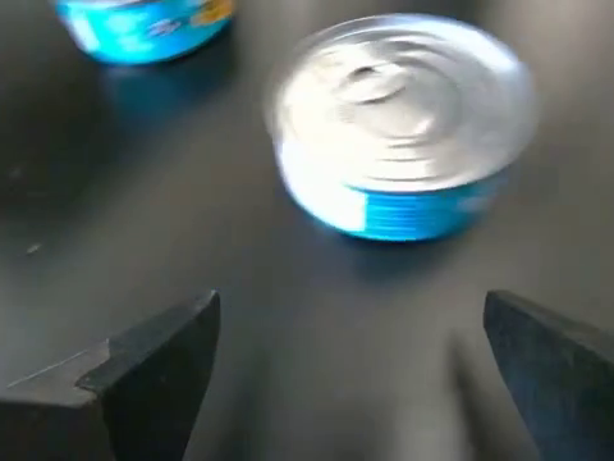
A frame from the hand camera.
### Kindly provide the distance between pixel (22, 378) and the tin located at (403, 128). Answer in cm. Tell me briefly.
Approximately 14.3 cm.

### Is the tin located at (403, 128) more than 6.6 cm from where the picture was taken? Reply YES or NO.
YES.

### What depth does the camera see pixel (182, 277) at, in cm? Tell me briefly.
Roughly 14.5 cm.

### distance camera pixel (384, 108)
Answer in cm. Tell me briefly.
13.1 cm from the camera.

